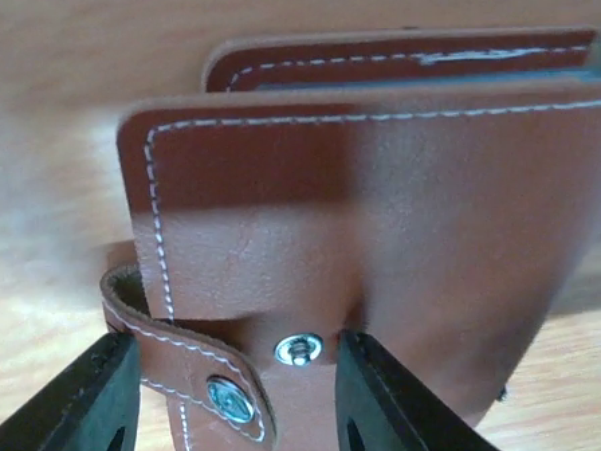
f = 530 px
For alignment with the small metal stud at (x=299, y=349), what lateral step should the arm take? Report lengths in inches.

right by 0.4

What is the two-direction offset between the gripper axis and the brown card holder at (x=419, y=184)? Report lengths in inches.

right by 1.0, then up by 1.5

